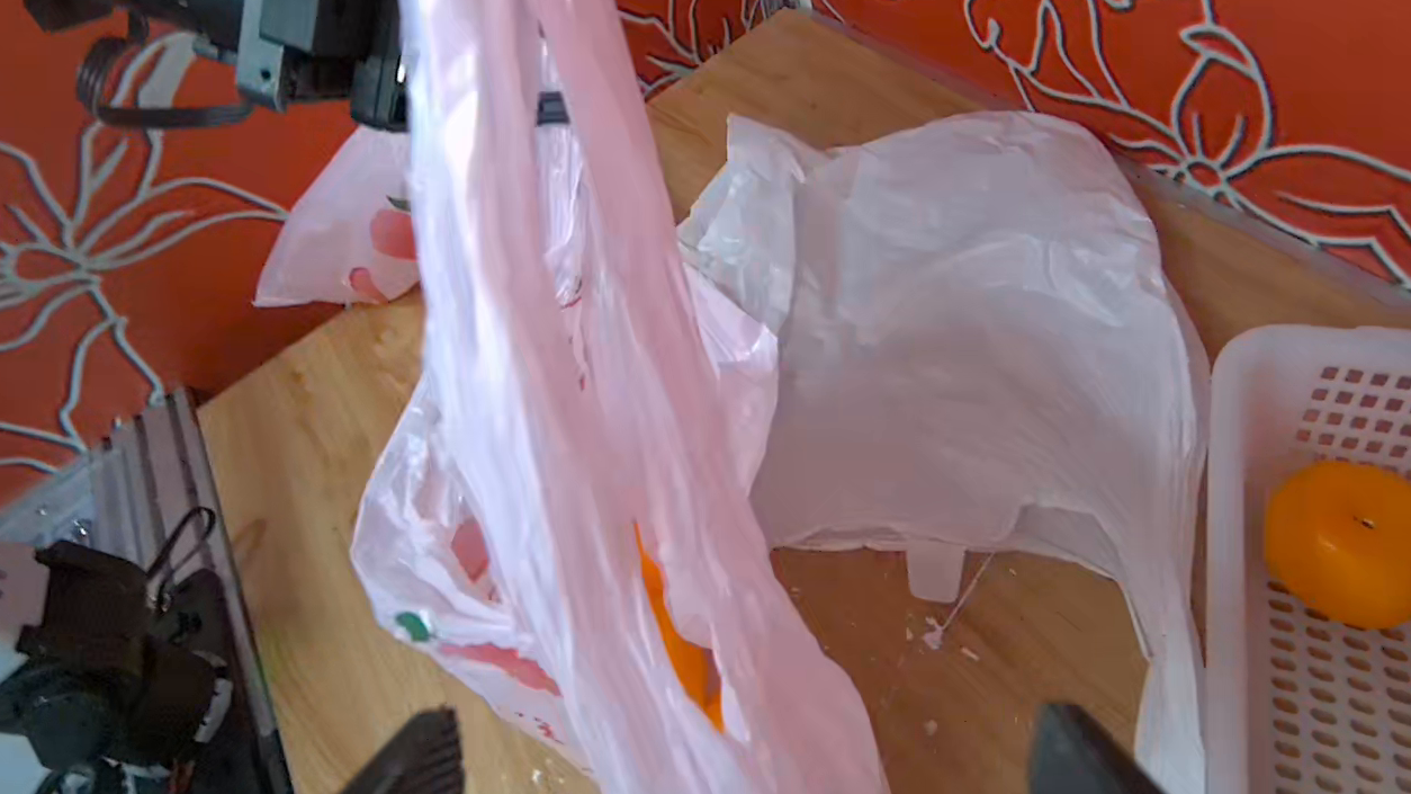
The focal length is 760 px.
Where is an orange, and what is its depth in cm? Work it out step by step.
Pixel: (1359, 547)
Edges: (1310, 606), (1403, 480)
Span in pixels = √((1403 - 1310)² + (606 - 480)²) = 157 px
Physical span ≈ 7.4 cm
Depth = focal length · physical span / span in pixels = 760 · 7.4 / 157 = 35.8 cm
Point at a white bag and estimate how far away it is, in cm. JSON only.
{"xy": [946, 261], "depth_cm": 55.3}
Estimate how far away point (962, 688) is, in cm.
41.8
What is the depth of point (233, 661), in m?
0.521
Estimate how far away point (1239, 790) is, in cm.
29.1
